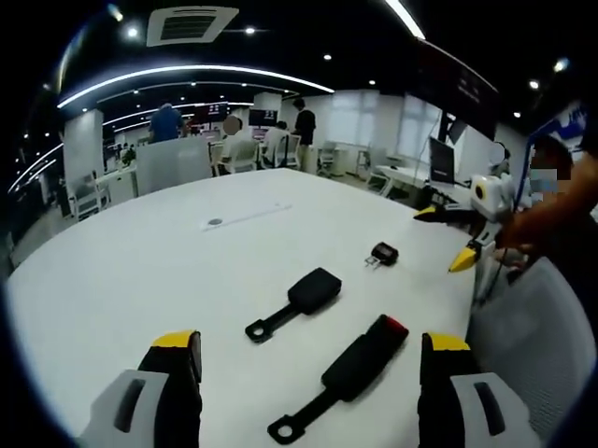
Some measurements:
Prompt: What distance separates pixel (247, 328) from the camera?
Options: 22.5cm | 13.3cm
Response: 22.5cm

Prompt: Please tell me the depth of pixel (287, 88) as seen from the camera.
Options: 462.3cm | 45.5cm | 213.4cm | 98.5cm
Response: 462.3cm

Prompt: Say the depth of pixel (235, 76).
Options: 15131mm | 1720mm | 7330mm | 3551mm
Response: 3551mm

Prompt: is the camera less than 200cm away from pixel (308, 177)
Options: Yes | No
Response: Yes

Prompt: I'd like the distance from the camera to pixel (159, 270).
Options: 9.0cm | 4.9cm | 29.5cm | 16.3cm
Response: 29.5cm

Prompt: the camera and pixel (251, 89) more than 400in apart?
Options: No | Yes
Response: No

